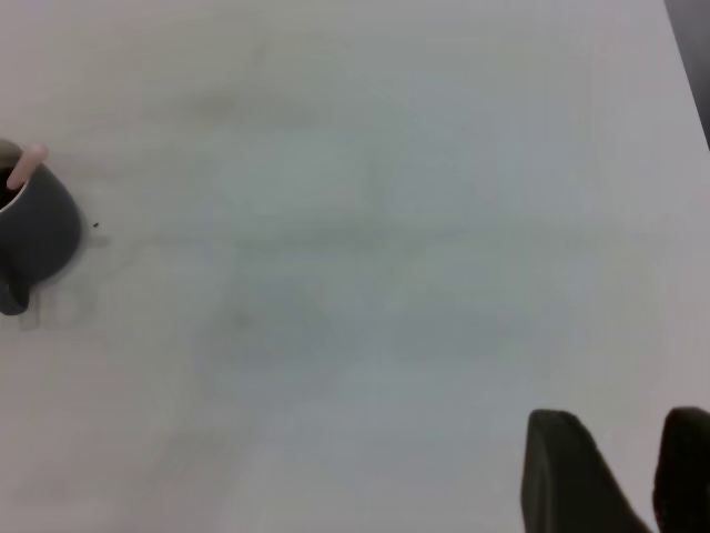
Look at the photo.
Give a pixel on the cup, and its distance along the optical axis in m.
x=42, y=233, 0.501 m

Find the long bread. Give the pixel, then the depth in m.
I'd need a view that shows the long bread, and this one doesn't.

